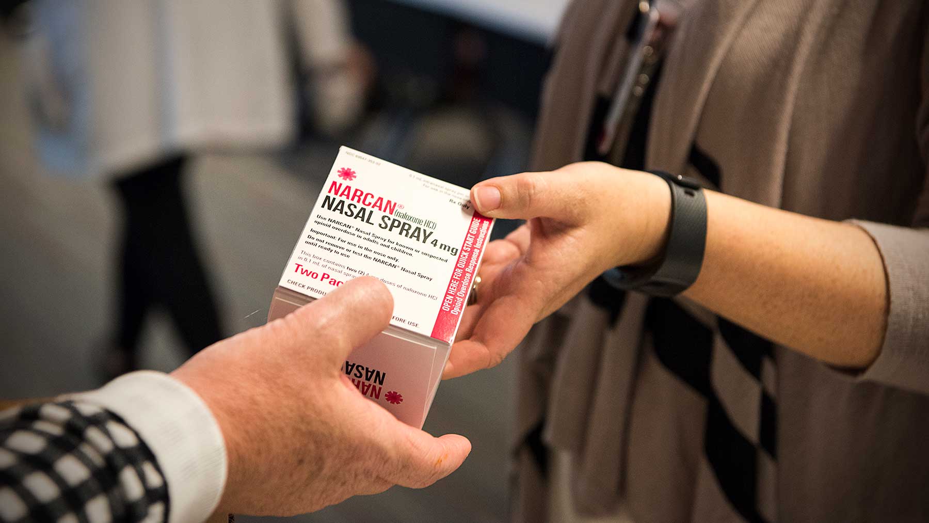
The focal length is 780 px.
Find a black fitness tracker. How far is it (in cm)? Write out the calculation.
Pixel: (676, 246)
Endpoints: (647, 294), (700, 184)
Apparent size = √((700 - 647)² + (294 - 184)²) = 122 px
Real size ≈ 6.4 cm
Distance from the camera = focal length · real size / apparent size = 780 · 6.4 / 122 = 40.9 cm
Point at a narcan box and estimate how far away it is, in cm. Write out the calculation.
Pixel: (399, 255)
Endpoints: (373, 158), (415, 425)
Apparent size = √((415 - 373)² + (425 - 158)²) = 270 px
Real size ≈ 12.7 cm
Distance from the camera = focal length · real size / apparent size = 780 · 12.7 / 270 = 36.7 cm
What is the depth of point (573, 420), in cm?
52.5
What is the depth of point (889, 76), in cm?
40.6
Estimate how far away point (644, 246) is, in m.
0.42
